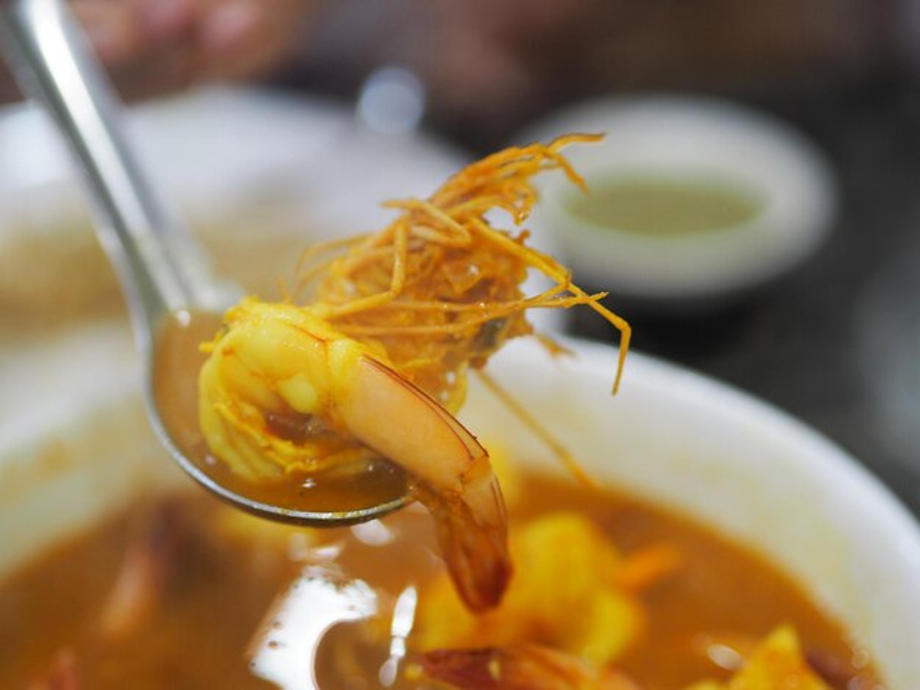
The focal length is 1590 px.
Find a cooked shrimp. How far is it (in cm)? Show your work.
Location: (399, 357)
Endpoints: (275, 476), (570, 137)
Apparent size = √((570 - 275)² + (476 - 137)²) = 449 px
Actual size ≈ 6.6 cm
Depth = focal length · actual size / apparent size = 1590 · 6.6 / 449 = 23.4 cm
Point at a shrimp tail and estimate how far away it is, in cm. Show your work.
Location: (438, 474)
Endpoints: (365, 357), (506, 586)
Apparent size = √((506 - 365)² + (586 - 357)²) = 269 px
Actual size ≈ 3.9 cm
Depth = focal length · actual size / apparent size = 1590 · 3.9 / 269 = 23.1 cm
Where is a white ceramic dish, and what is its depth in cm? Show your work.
Location: (690, 160)
Endpoints: (543, 184), (834, 207)
Apparent size = √((834 - 543)² + (207 - 184)²) = 292 px
Actual size ≈ 9.4 cm
Depth = focal length · actual size / apparent size = 1590 · 9.4 / 292 = 51.2 cm
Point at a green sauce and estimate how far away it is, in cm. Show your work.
Location: (665, 206)
Endpoints: (568, 204), (760, 206)
Apparent size = √((760 - 568)² + (206 - 204)²) = 192 px
Actual size ≈ 6.3 cm
Depth = focal length · actual size / apparent size = 1590 · 6.3 / 192 = 52.2 cm
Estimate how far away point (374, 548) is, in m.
0.30
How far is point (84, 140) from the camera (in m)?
0.32
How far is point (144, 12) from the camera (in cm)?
44.7
